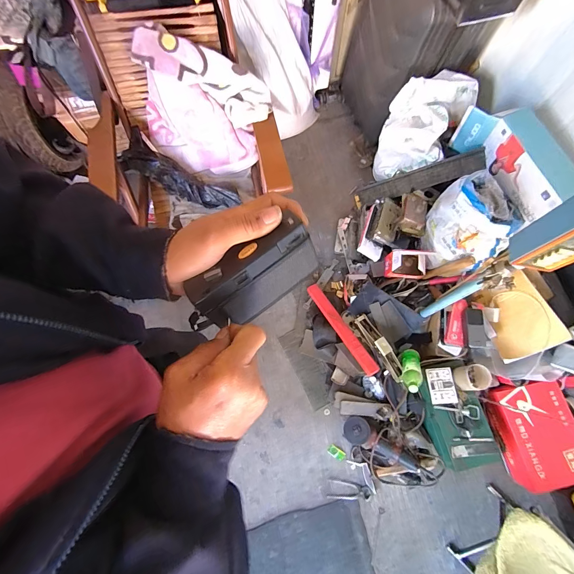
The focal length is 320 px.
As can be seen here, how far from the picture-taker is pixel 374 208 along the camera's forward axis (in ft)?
4.17

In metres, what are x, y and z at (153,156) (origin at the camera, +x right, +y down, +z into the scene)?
(-0.433, -0.424, 1.037)

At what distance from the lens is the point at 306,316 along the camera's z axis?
51.02 inches

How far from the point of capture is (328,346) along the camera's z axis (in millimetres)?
1246

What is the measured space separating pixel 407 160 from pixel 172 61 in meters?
0.88

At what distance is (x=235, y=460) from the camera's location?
1.17 metres

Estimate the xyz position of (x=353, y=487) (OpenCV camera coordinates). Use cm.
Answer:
(24.3, 72.8, 115.9)

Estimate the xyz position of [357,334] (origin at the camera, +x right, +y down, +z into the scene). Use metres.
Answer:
(0.277, 0.186, 1.252)

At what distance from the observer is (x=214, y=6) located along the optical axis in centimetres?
93.6

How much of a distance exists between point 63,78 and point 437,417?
64.44 inches

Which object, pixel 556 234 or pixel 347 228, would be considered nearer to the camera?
pixel 556 234

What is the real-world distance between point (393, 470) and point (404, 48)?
1.45 m

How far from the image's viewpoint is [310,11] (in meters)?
1.15

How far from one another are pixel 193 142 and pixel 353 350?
933 millimetres

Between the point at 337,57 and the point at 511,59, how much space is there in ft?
2.23

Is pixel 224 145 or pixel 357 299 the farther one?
pixel 357 299

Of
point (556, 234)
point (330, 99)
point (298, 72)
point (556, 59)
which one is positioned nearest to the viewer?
point (556, 234)

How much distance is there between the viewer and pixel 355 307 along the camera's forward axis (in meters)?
1.24

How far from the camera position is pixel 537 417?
3.517ft

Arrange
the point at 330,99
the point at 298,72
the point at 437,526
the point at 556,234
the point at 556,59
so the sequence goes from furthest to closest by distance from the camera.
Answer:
the point at 330,99 → the point at 298,72 → the point at 437,526 → the point at 556,59 → the point at 556,234

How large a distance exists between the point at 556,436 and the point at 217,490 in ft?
4.16

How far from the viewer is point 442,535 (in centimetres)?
109.0
